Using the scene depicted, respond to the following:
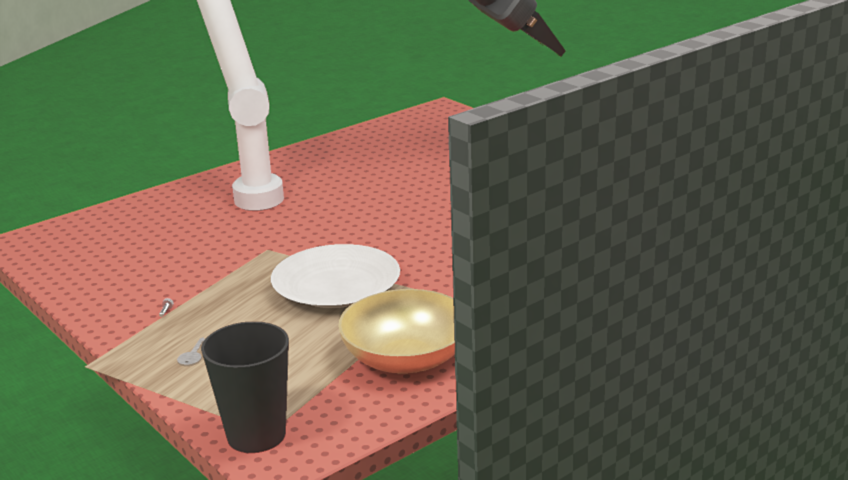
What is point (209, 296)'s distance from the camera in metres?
1.49

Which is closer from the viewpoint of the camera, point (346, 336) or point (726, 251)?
point (726, 251)

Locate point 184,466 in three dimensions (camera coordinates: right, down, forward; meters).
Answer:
(-0.458, 0.433, 2.195)

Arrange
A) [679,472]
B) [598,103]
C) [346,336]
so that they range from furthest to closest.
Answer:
1. [346,336]
2. [679,472]
3. [598,103]

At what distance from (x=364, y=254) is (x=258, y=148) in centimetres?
27.1

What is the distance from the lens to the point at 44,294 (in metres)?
1.51

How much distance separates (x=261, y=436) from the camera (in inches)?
46.20

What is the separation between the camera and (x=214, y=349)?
3.881 feet

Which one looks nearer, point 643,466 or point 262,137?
point 643,466

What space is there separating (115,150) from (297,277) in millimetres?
2359

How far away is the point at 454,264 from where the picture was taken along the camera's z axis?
2.312ft

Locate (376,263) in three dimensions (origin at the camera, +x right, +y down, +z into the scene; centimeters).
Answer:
(-6.3, 3.1, 152.3)

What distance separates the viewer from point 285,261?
151.9cm

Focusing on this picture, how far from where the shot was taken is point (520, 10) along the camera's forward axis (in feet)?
5.21

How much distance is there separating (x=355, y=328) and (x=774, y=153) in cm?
62.5

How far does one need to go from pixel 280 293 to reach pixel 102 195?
2087 mm

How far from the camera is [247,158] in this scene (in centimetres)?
169.7
